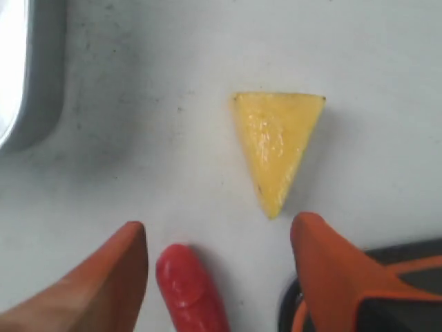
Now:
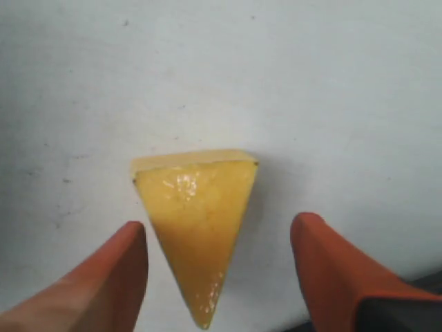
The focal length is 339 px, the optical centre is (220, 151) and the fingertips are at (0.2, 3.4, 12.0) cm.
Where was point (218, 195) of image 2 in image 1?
[293, 118]
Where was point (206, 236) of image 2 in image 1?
[281, 147]
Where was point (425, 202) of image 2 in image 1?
out of view
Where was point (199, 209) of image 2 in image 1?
[278, 126]
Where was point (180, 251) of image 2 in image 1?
[261, 155]
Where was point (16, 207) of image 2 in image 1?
[144, 123]
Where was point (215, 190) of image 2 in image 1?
[291, 114]
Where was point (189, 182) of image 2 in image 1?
[273, 106]
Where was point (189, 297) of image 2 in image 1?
[263, 190]
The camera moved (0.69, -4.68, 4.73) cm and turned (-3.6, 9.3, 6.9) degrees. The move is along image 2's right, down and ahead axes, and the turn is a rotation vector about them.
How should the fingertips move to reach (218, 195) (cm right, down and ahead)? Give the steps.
Same point in image 1: (293, 118)
Lens distortion: small
With the camera's turn undone = (293, 118) rotated by (3.6, -9.3, -6.9) degrees = (232, 92)
Shift in y = 92 − 195 = -103 px
Pixels from centre = 92 − 151 = -59 px
Depth = (focal length × move down − pixels from centre × move ahead) ÷ shift = (339 × (-4.68) − (-59) × 4.73) ÷ (-103) = (-1586.52 − (-279.07)) ÷ (-103) = -1307.45 ÷ (-103) = 12.7 cm
Right of the camera = (x − centre x) × depth ÷ focal length = (218 − 220) × 12.7 ÷ 339 = -0.1 cm
Down from the camera = (y − centre y) × depth ÷ focal length = (195 − 151) × 12.7 ÷ 339 = 1.6 cm
Offset = (right, down, depth) − fingertips = (-0.1, 1.6, 12.7) − (0.2, 3.4, 12.0) = (-0.3, -1.8, 0.7) cm
Would closing now pinch that exact spot? maybe
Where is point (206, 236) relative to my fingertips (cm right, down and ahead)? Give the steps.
Same point in image 1: (281, 147)
Lens distortion: small
With the camera's turn undone = (281, 147) rotated by (3.6, -9.3, -6.9) degrees = (223, 122)
Shift in y = 122 − 236 = -114 px
Pixels from centre = 122 − 151 = -29 px
Depth = (focal length × move down − pixels from centre × move ahead) ÷ shift = (339 × (-4.68) − (-29) × 4.73) ÷ (-114) = (-1586.52 − (-137.17)) ÷ (-114) = -1449.35 ÷ (-114) = 12.7 cm
Right of the camera = (x − centre x) × depth ÷ focal length = (206 − 220) × 12.7 ÷ 339 = -0.5 cm
Down from the camera = (y − centre y) × depth ÷ focal length = (236 − 151) × 12.7 ÷ 339 = 3.2 cm
Offset = (right, down, depth) − fingertips = (-0.5, 3.2, 12.7) − (0.2, 3.4, 12.0) = (-0.7, -0.2, 0.7) cm
Would closing now pinch that exact spot? maybe
